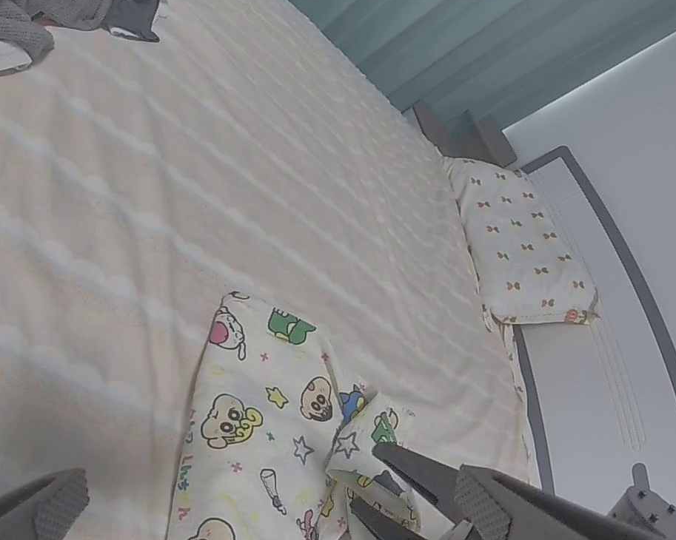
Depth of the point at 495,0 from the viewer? 50.2 in or so.
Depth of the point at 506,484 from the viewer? 3.0 in or so.
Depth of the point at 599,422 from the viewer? 37.2 in or so.
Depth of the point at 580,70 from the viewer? 59.4 in or so.
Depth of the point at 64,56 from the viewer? 12.1 in or so.
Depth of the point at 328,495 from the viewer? 12.5 in or so.
